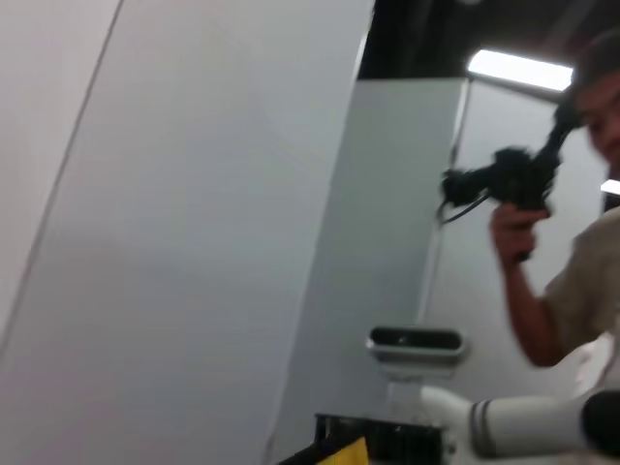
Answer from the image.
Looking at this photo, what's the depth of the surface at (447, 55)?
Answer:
approx. 379 cm
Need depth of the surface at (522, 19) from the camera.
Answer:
approx. 343 cm
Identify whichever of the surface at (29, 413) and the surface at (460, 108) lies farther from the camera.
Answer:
the surface at (460, 108)
